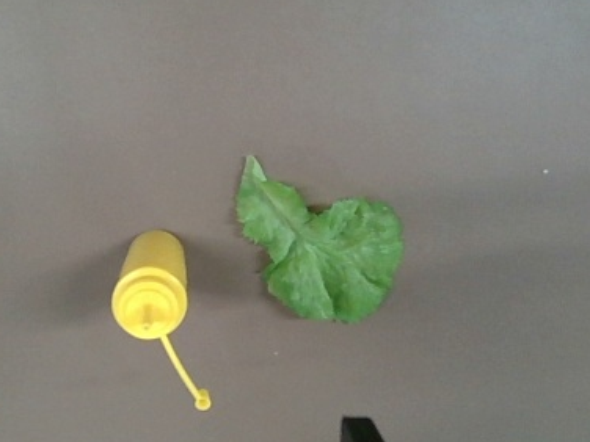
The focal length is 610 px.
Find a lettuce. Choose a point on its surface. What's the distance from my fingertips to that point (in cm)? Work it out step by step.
Where the fingertips would meet: at (167, 430), depth: about 16.4 cm
Lettuce: at (327, 251), depth: about 51.8 cm
Forward = object depth - fingertip depth = 51.8 - 16.4 = 35.4 cm
Right of the fingertips: about 11.2 cm
Down from the fingertips: about -2.4 cm
Distance = sqrt(forward^2 + right^2 + down^2) = sqrt(35.4^2 + 11.2^2 + (-2.4)^2) = 37.2 cm
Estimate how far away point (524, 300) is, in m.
0.544
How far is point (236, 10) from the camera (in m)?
0.492
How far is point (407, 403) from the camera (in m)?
0.557
